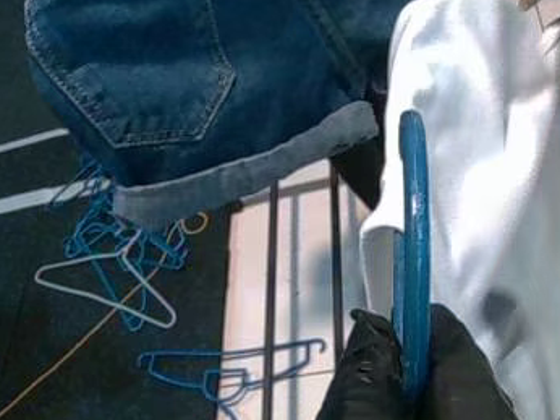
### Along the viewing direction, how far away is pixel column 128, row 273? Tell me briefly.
1.27 m, roughly.

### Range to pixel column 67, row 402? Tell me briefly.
It's roughly 1.15 m from the lens.

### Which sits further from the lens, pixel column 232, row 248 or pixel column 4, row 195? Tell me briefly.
The more distant is pixel column 4, row 195.

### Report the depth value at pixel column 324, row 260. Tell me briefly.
Its depth is about 1.16 m.

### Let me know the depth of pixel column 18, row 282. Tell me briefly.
Depth: 1.35 m.

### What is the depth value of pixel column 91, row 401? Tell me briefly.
About 1.13 m.

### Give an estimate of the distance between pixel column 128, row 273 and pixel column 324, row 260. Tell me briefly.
I get 0.39 m.

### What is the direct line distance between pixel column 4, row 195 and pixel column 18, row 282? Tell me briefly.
I'd say 0.26 m.

